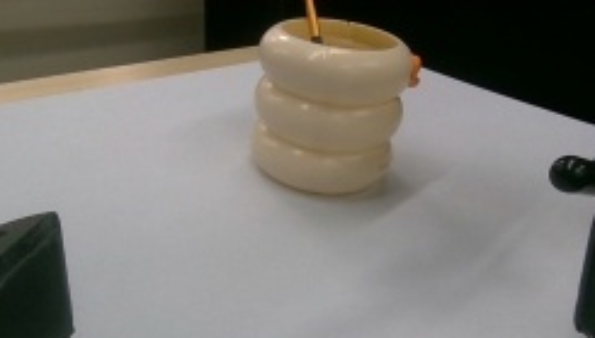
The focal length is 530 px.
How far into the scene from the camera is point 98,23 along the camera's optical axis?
163.7 cm

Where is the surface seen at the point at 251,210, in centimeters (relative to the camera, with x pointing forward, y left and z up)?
(33.3, 3.0, -2.6)

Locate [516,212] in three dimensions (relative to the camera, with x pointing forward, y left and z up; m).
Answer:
(0.377, -0.153, -0.031)

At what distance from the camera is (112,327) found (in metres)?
0.231

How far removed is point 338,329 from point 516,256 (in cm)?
13.9

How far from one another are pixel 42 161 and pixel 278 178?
161 mm

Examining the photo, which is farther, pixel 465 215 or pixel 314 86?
pixel 465 215

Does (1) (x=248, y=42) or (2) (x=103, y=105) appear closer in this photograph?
(2) (x=103, y=105)

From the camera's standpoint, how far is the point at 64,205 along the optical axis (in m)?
0.309

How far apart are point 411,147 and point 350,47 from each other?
11.0 centimetres

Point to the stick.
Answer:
[309, 13]

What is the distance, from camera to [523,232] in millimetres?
356

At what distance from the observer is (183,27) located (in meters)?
1.895

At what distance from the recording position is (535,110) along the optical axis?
1.927ft

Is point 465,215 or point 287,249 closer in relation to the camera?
point 287,249

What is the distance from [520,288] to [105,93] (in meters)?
0.370

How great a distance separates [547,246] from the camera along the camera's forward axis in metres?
0.344

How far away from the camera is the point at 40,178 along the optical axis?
33.2 cm
